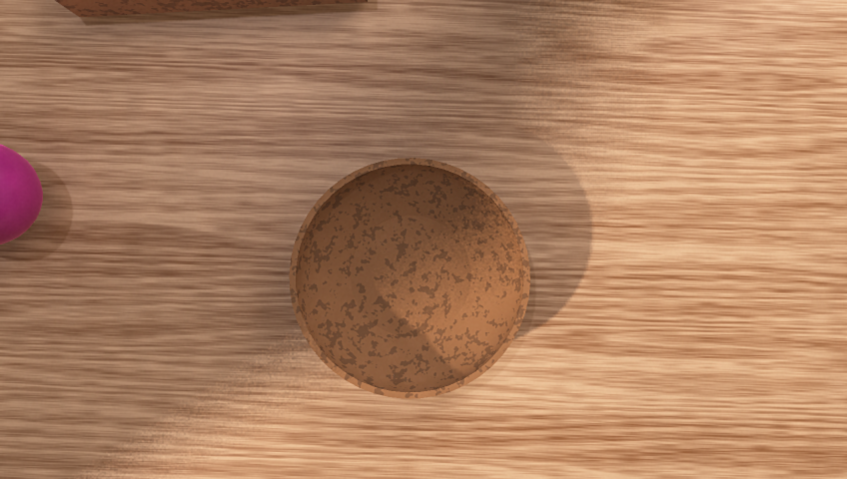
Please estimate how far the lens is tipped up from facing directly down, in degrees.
1 degree
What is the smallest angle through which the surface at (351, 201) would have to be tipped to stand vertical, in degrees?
45 degrees
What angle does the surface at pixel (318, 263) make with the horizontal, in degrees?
41 degrees
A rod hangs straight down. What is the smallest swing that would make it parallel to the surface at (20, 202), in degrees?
15 degrees
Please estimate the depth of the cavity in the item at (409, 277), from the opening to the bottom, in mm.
20 millimeters
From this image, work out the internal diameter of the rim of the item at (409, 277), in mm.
90 millimeters
